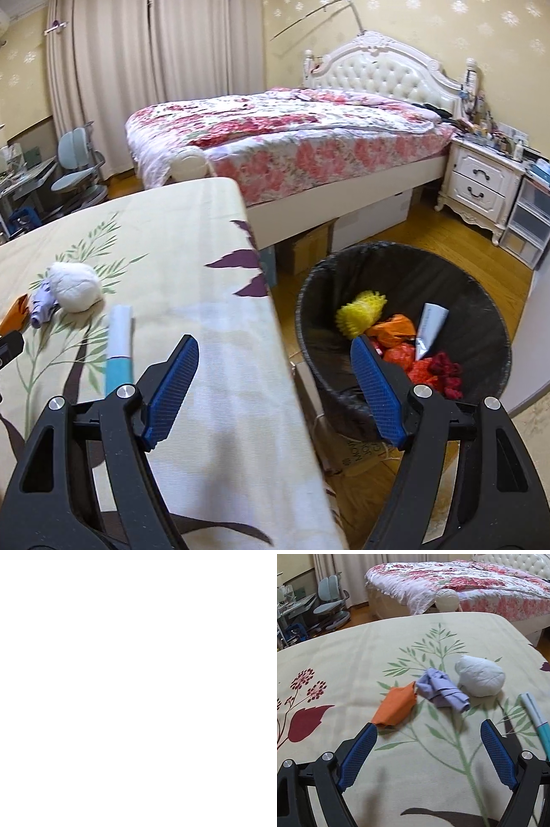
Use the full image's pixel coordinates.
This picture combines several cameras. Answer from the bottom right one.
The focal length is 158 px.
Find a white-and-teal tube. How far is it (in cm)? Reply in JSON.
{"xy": [542, 725], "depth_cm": 13.3}
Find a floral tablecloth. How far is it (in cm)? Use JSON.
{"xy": [328, 653], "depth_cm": 26.7}
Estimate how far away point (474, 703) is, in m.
0.17
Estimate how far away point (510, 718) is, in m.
0.15
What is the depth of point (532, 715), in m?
0.14
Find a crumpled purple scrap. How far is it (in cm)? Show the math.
Pixel: (443, 691)
Opposite edges: (435, 705), (452, 681)
Span in the image = sqrt((452 - 435)**2 + (705 - 681)**2) = 29 px
True span ~ 3.2 cm
Depth = focal length * true span / span in the image = 158 * 3.2 / 29 = 17.4 cm
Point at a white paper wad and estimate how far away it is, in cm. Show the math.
Pixel: (480, 679)
Opposite edges: (475, 697), (482, 658)
Span in the image = sqrt((482 - 475)**2 + (697 - 658)**2) = 40 px
True span ~ 4.4 cm
Depth = focal length * true span / span in the image = 158 * 4.4 / 40 = 17.4 cm
